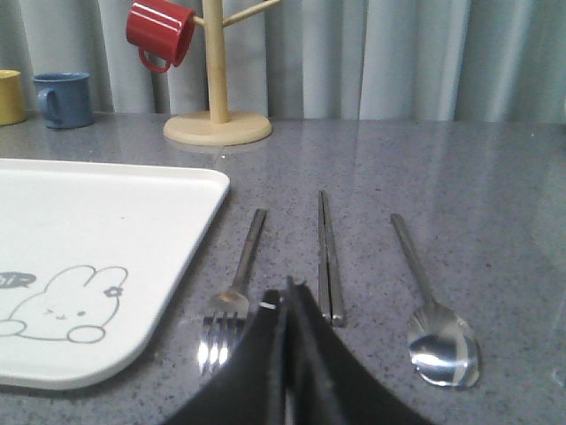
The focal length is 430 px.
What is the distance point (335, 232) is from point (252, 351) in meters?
0.275

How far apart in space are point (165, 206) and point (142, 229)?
4.4cm

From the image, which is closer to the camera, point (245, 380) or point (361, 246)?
point (245, 380)

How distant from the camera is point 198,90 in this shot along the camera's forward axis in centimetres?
70.2

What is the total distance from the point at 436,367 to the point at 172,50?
1.575 feet

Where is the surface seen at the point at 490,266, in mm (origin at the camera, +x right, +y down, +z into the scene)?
(147, 45, 308)

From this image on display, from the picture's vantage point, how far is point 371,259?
1.034 feet

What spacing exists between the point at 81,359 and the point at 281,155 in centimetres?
34.9

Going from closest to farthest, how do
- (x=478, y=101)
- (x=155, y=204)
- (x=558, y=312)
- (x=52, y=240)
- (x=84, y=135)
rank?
(x=558, y=312) < (x=52, y=240) < (x=155, y=204) < (x=84, y=135) < (x=478, y=101)

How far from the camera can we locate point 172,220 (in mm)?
367

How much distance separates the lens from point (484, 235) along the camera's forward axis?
0.349 m

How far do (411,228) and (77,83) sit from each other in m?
0.497

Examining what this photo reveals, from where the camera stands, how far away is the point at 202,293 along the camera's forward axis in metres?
0.277

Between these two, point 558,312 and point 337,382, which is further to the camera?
point 558,312

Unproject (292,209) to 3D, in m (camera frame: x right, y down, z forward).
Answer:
(0.011, 0.006, 0.390)

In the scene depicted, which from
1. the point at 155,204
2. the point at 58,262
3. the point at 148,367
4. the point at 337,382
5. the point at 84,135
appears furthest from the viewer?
the point at 84,135

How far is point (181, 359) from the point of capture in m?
0.228

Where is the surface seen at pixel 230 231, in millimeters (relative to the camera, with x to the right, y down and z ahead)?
(-40, 24, 351)

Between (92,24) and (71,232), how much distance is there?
466 millimetres

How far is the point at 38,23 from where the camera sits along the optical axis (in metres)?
0.666

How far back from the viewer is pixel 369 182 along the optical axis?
17.72 inches

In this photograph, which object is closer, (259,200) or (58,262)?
(58,262)

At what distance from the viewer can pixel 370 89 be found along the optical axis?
66.5 cm
